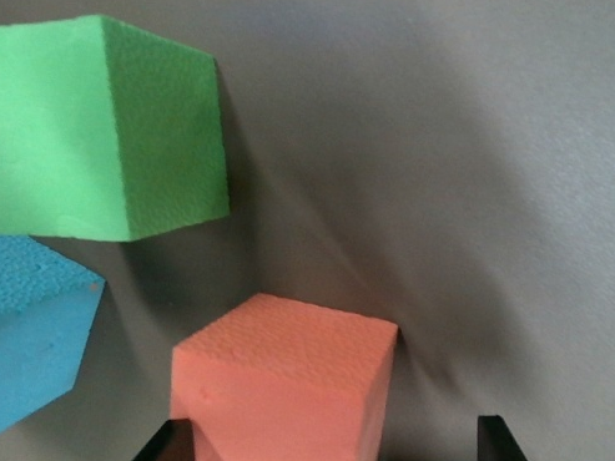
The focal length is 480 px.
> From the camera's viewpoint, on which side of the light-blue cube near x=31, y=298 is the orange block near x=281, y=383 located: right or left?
right
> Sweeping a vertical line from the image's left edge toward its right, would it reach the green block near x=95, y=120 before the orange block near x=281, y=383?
yes
